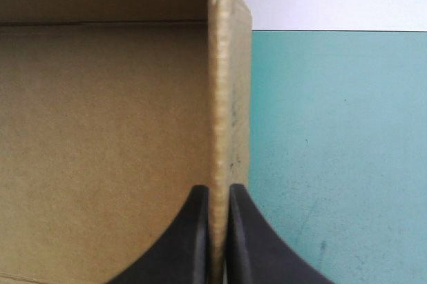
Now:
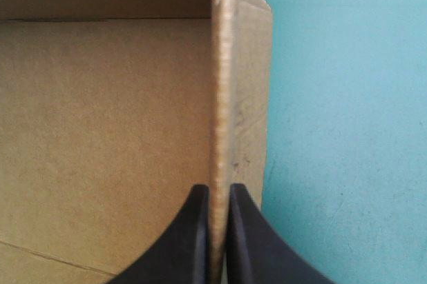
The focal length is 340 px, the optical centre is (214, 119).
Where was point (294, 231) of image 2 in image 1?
hidden
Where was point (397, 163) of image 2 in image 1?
[281, 167]
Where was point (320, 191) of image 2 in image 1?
hidden
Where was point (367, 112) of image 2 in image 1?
[264, 130]
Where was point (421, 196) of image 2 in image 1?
[295, 190]
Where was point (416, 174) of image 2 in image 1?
[293, 175]
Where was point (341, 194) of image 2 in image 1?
hidden
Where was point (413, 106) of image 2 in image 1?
[296, 126]
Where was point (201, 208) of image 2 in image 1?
on the gripper
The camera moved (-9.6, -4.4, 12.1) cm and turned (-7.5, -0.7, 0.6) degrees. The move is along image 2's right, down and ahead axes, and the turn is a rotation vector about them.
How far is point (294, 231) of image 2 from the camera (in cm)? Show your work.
Same point in image 1: hidden, so can't triangulate
Depth: about 37.2 cm
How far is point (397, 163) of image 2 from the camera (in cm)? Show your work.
Same point in image 1: (281, 167)
Lens distortion: small
Corrected for the turn = (281, 167) rotated by (7.5, 0.7, -0.6) degrees = (285, 122)
Shift in x = 285 - 397 = -112 px
Pixels from centre = 285 - 214 = 71 px
Depth = (focal length * move right - pixels from centre * move ahead) / shift = (340 * (-9.6) - 71 * 12.1) / (-112) = (-3264 - 859.1) / (-112) = -4123.1 / (-112) = 36.8 cm
